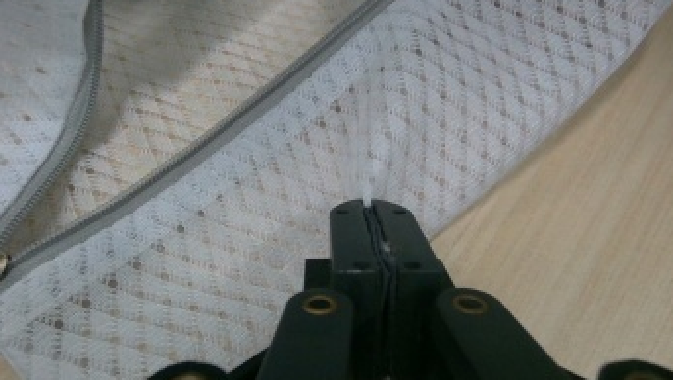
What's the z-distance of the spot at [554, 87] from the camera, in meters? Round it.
About 0.14 m from the camera.
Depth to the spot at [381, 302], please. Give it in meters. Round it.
0.08 m or so.
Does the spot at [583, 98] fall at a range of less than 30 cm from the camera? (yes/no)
yes
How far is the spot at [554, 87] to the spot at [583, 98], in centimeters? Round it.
Straight line: 1 cm.
